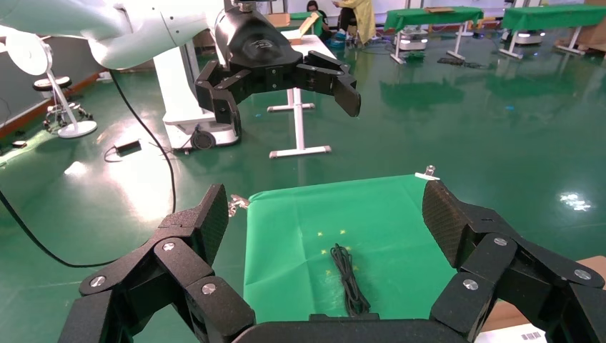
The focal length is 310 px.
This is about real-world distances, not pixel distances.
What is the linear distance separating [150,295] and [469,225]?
0.109 meters

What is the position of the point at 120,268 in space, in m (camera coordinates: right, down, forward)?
(-0.055, 0.028, 0.092)

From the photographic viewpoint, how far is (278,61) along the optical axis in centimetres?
31.7

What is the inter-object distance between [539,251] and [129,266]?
12.6cm

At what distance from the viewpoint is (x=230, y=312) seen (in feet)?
0.242

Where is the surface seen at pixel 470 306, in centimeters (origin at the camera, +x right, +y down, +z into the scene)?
(3.9, 3.1, 7.3)

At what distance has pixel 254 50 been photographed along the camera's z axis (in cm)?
31.5

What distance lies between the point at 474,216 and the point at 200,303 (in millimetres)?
99

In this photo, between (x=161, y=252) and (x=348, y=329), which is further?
(x=161, y=252)

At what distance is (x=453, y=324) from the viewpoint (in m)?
0.068

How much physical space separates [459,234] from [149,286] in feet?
0.354

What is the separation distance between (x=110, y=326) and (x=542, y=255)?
123 millimetres

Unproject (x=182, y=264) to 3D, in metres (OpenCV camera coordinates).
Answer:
(-0.036, 0.026, 0.091)

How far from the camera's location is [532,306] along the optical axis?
0.095 m

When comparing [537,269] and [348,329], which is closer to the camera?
[348,329]

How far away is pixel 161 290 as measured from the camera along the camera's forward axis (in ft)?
0.319

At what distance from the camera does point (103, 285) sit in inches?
3.34

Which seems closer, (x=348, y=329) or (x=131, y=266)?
(x=348, y=329)

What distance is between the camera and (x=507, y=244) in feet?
0.322

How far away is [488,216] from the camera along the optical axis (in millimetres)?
117

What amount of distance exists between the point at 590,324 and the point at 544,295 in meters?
0.017
